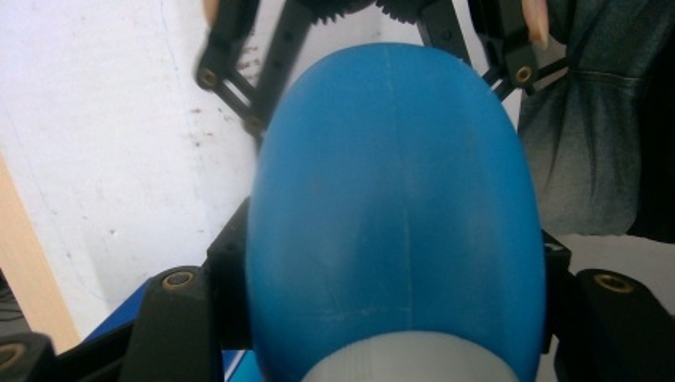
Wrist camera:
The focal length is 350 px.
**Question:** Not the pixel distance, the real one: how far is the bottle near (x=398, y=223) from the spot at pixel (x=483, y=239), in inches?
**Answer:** About 0.6 inches.

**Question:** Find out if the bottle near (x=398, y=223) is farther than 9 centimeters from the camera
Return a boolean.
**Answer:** False

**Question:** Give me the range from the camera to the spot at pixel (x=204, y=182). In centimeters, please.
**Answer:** Estimated at 34.5 centimeters.

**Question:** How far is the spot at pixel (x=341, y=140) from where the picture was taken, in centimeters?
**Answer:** That's 7.0 centimeters.

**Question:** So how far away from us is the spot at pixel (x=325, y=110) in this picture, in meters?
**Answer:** The depth is 0.073 meters.

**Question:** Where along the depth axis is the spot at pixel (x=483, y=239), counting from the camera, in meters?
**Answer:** Estimated at 0.065 meters.

